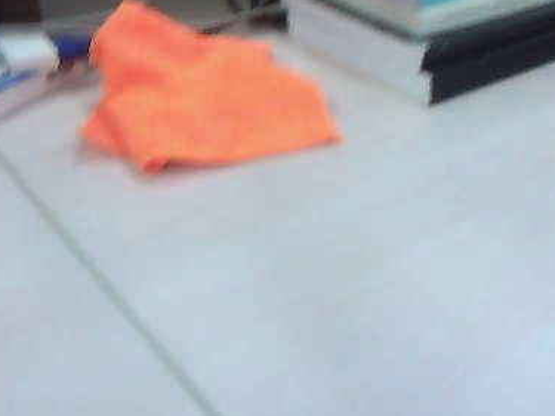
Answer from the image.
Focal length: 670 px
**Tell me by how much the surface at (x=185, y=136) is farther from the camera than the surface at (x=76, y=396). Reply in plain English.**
It's 6.7 in deeper.

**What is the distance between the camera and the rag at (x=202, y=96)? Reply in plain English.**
20.8 in.

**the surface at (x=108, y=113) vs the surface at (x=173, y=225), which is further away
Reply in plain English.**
The surface at (x=108, y=113), it's more distant.

